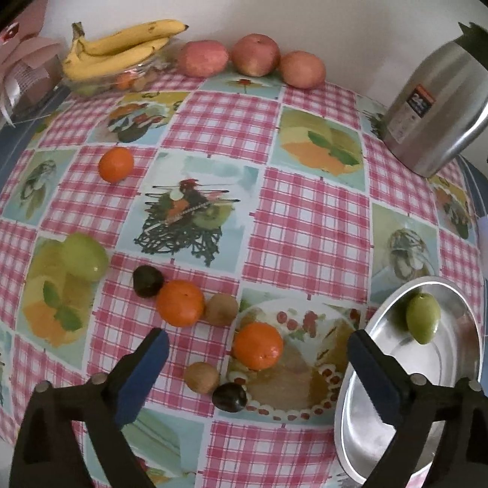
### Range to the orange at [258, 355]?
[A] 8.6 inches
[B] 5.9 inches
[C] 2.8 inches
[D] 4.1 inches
[B]

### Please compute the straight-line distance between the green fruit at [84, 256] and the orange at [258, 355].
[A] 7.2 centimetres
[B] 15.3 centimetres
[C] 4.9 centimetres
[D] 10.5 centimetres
[B]

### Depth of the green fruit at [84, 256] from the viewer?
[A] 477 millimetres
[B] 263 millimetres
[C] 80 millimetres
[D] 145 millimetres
[D]

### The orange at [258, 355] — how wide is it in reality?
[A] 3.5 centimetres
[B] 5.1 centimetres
[A]

